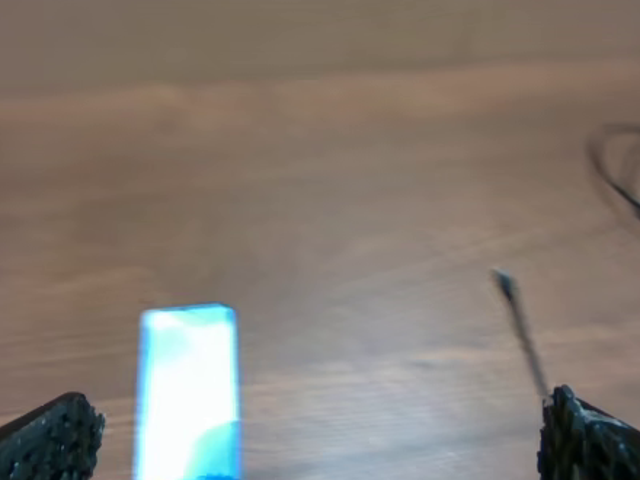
Left or right of the gripper: the charger located at x=520, y=336?
right
How far is the charger located at x=520, y=336 beyond where the jaws currently end, along the gripper axis, in mm?
282 mm
